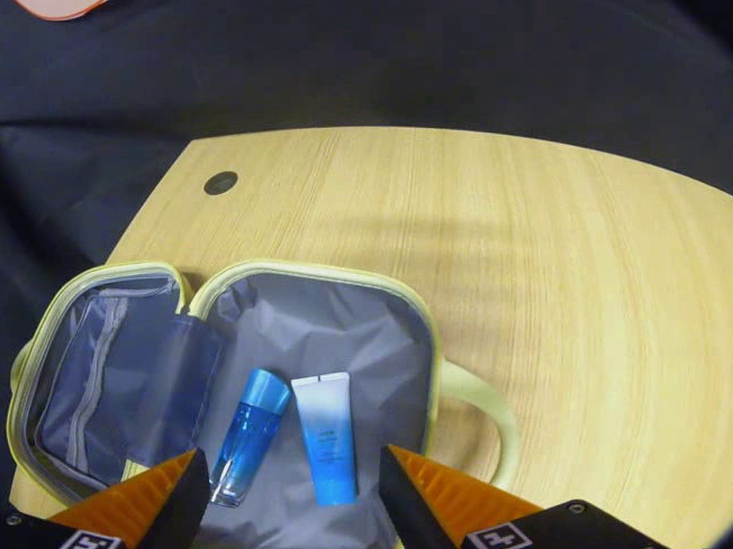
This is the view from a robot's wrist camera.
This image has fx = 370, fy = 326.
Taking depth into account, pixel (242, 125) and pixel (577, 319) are 22.7 inches apart.
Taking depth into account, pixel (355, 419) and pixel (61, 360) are 14.9 inches apart.
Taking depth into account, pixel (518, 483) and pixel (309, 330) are 10.5 inches apart.
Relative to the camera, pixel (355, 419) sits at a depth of 11.0 inches.
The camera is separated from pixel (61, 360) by 12.7 inches.
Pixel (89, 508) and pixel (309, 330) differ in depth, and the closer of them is pixel (89, 508).
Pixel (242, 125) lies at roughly 21.1 inches from the camera.
